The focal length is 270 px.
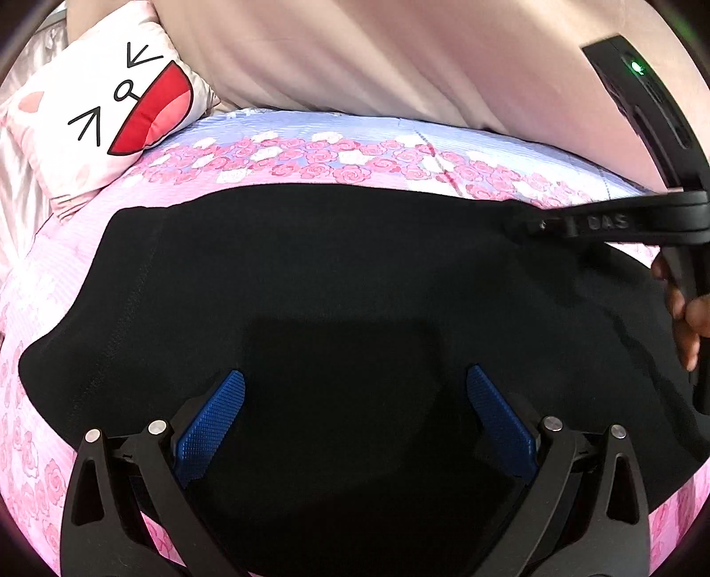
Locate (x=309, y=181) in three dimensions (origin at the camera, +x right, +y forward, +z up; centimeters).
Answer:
(-4.1, 23.5, 9.9)

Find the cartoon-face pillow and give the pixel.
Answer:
(102, 116)

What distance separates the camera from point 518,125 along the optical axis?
287mm

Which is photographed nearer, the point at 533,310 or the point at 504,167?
the point at 533,310

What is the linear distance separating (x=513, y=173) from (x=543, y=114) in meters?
0.119

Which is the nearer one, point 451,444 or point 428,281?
point 451,444

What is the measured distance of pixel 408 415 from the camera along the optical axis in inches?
4.03

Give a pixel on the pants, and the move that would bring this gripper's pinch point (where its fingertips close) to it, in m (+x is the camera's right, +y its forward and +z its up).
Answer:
(311,275), offset (-0.022, 0.011, 0.042)

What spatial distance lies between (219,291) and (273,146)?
0.783 feet

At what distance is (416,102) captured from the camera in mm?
316

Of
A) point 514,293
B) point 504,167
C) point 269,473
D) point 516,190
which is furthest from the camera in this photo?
point 504,167

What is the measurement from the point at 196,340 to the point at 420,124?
0.383 meters

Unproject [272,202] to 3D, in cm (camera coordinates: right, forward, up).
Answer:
(-5.4, 16.9, 5.7)

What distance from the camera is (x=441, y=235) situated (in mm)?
158

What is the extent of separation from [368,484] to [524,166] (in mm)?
375

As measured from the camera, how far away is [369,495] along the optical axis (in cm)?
8.3

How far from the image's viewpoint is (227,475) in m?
0.084

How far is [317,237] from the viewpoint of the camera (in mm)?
155

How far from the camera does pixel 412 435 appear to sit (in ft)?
0.319
